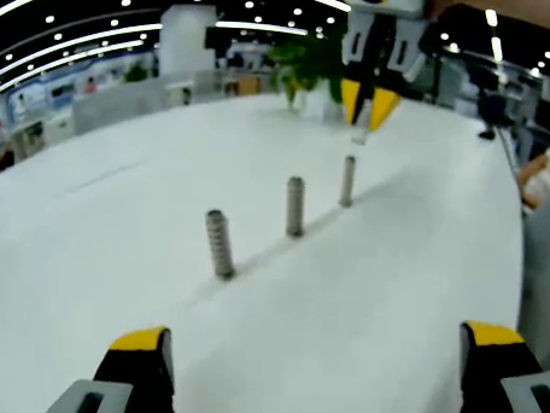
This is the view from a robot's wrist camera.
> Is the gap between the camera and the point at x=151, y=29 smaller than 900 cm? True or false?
True
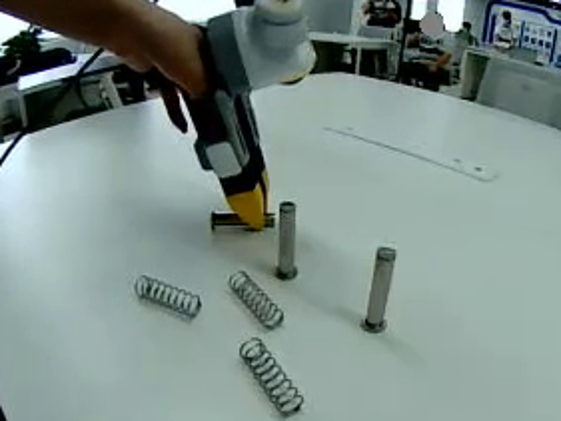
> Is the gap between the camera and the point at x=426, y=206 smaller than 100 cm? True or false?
True
